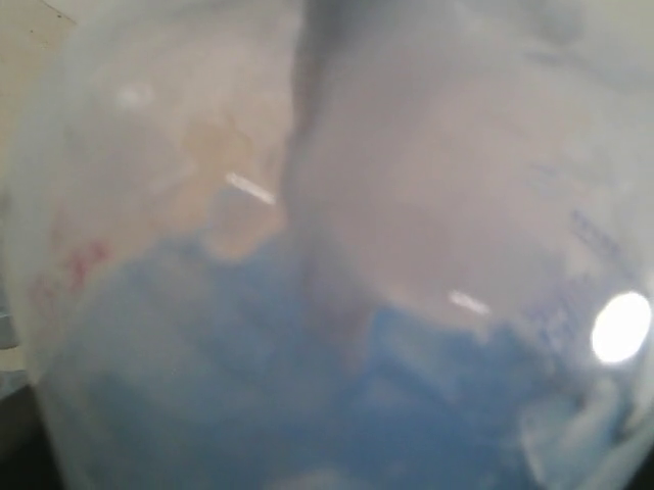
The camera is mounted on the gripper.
What's the distance from my viewpoint to the spot at (22, 86)? Roughly is fine.

12 inches.

What's the distance from my viewpoint to the spot at (25, 47)? Roughly is fine.

13 inches.

Tell me the distance between the spot at (25, 47) and the spot at (22, 86). Roughly is fine.

2 inches.

